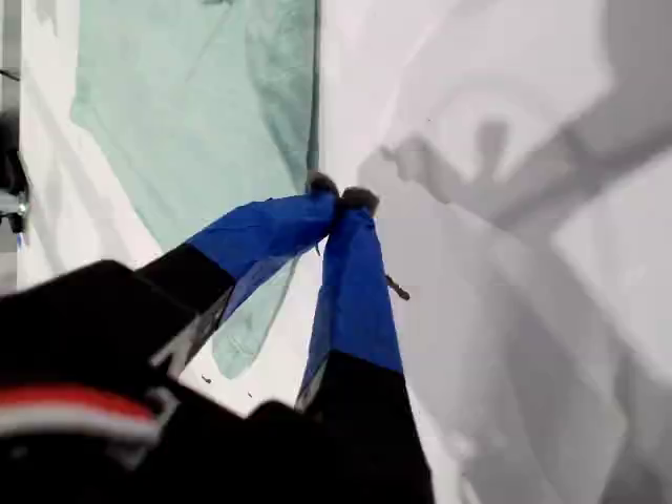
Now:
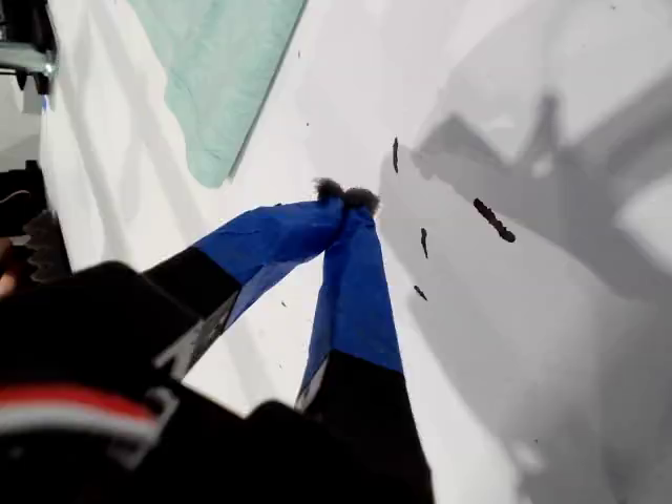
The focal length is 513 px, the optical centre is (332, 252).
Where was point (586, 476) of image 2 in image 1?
[512, 456]
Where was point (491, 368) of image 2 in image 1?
[424, 381]
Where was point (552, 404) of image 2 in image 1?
[474, 399]
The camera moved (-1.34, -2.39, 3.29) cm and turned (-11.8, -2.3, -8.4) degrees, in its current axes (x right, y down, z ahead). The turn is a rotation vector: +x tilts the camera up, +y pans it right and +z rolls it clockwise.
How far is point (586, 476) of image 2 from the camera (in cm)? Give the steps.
In image 1: (512, 456)
Lens distortion: small
Without the rotation = (512, 456) rotated by (11.8, 2.3, 8.4) degrees = (501, 367)
Shift in y = 367 − 476 = -109 px
Pixels from centre = 367 − 252 = 115 px
Depth = (focal length × move down − pixels from centre × move ahead) ÷ shift = (513 × (-2.39) − 115 × 3.29) ÷ (-109) = (-1226.07 − 378.35) ÷ (-109) = -1604.42 ÷ (-109) = 14.7 cm
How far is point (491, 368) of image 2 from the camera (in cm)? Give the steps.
In image 1: (424, 381)
Lens distortion: small
Without the rotation = (424, 381) rotated by (11.8, 2.3, 8.4) degrees = (430, 287)
Shift in y = 287 − 368 = -81 px
Pixels from centre = 287 − 252 = 35 px
Depth = (focal length × move down − pixels from centre × move ahead) ÷ shift = (513 × (-2.39) − 35 × 3.29) ÷ (-81) = (-1226.07 − 115.15) ÷ (-81) = -1341.22 ÷ (-81) = 16.6 cm
